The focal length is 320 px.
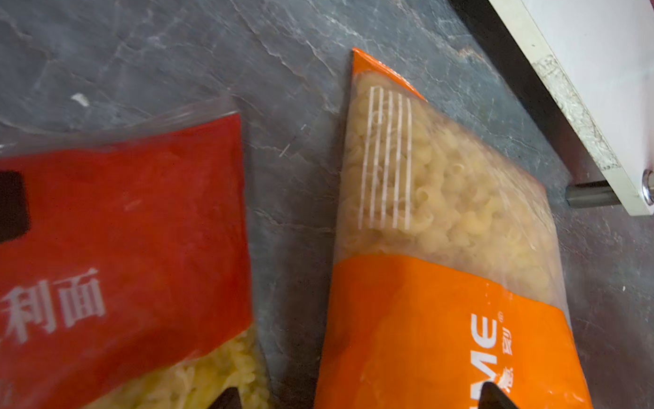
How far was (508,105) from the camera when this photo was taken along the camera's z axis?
280 mm

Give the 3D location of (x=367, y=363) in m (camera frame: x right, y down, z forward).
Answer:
(0.017, 0.059, 0.122)

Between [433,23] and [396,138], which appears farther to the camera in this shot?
[433,23]

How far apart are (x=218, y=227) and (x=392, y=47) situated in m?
0.17

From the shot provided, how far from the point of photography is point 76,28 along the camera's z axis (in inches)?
5.84

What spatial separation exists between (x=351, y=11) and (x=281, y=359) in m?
0.20

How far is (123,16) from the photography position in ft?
0.51

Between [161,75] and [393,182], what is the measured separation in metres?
0.12

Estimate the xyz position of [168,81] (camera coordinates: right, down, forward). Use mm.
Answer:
(-73, -54, 161)

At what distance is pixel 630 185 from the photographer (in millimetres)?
247

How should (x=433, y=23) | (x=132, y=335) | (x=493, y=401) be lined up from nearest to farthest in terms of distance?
(x=493, y=401), (x=132, y=335), (x=433, y=23)

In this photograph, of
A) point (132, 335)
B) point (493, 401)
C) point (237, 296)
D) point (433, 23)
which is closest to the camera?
point (493, 401)

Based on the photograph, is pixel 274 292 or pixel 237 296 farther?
pixel 274 292

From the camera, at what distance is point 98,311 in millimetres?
97

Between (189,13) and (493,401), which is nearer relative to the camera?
(493,401)

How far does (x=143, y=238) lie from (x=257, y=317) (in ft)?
0.24

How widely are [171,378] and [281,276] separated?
74 mm

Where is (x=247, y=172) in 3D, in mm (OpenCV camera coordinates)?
(-40, -15, 172)

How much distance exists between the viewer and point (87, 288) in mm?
98

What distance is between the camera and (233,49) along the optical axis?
0.578 feet

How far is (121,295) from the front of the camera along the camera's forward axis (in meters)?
0.10

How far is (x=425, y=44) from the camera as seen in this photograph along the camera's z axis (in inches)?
9.45

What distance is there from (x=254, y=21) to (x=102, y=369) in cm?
16.4
